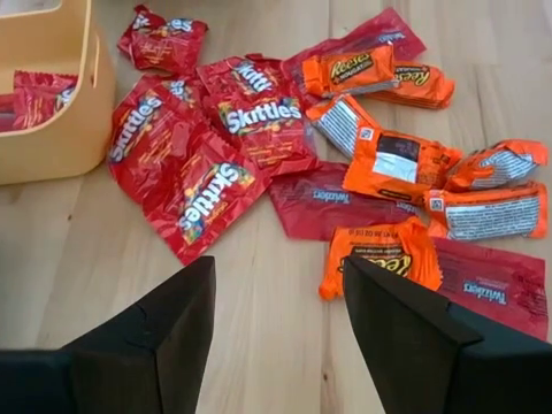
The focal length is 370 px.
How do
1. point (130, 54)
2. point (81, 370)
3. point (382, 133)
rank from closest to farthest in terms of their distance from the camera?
point (81, 370)
point (382, 133)
point (130, 54)

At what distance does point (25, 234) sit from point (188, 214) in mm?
125

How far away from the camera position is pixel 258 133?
0.269 meters

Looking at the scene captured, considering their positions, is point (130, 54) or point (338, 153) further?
point (130, 54)

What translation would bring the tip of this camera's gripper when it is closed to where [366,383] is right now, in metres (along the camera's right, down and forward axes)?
(0.052, 0.086, 0.117)

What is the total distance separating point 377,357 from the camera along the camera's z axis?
86 millimetres

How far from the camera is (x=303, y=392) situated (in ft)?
0.736

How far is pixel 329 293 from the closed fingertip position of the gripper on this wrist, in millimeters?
135

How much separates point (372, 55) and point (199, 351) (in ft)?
0.857

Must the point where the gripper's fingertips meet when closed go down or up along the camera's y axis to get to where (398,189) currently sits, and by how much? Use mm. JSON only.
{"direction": "up", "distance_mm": 32}

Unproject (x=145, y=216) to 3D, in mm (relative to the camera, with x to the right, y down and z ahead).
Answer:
(-95, 7, 263)

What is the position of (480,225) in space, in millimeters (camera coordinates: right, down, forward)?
(132, 12, 251)

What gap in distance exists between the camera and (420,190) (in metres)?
0.260

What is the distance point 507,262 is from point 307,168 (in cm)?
14.4

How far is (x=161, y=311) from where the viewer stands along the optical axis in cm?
6.9

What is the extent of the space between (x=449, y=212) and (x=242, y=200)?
13.8cm

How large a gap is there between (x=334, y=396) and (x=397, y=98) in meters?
0.221

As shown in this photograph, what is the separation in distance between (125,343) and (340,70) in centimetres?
28.0

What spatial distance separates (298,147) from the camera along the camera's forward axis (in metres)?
0.272

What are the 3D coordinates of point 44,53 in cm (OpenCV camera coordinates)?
(-20.1, -13.3, 30.7)

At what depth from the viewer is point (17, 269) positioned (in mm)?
252

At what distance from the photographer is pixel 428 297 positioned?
7.9 centimetres

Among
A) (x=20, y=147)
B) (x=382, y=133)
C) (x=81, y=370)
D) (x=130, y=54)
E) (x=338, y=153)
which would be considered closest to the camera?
(x=81, y=370)

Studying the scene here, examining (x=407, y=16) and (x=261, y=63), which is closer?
(x=261, y=63)

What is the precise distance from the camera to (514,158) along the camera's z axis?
0.271m

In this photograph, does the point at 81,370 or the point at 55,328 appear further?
the point at 55,328

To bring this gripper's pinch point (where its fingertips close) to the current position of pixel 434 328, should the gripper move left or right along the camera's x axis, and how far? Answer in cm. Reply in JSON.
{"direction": "right", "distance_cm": 2.5}
